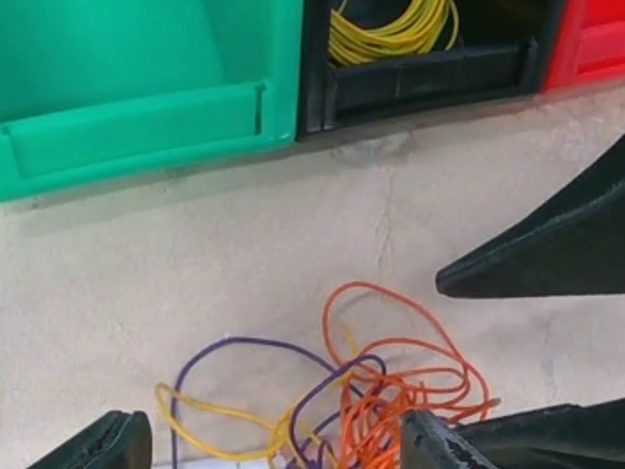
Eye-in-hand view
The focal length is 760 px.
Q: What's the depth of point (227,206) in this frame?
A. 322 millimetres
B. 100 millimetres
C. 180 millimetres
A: A
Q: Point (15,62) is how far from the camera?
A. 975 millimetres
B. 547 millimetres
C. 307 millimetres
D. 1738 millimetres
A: C
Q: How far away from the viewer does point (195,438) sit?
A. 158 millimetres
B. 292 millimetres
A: B
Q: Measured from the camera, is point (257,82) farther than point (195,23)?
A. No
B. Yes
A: A
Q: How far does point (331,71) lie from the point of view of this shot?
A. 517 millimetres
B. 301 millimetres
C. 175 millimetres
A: B
